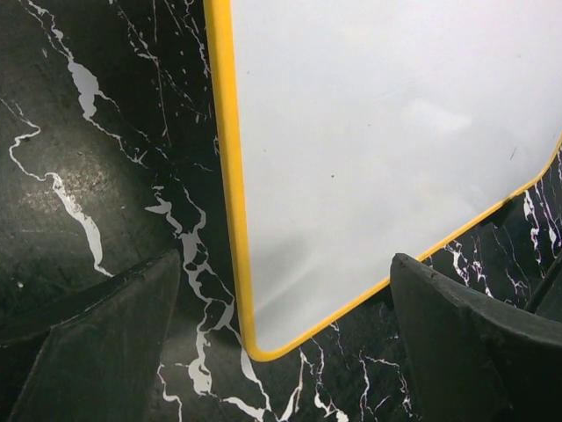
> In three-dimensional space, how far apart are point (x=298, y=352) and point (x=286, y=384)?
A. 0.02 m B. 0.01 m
A
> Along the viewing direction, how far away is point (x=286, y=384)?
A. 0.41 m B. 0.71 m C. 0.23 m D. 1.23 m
C
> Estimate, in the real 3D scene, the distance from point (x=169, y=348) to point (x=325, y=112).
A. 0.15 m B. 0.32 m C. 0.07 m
A
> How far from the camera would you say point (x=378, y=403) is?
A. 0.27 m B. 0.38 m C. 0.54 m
A
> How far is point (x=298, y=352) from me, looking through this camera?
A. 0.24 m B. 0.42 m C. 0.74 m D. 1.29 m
A
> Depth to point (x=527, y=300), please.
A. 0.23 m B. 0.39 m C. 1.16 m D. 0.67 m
B
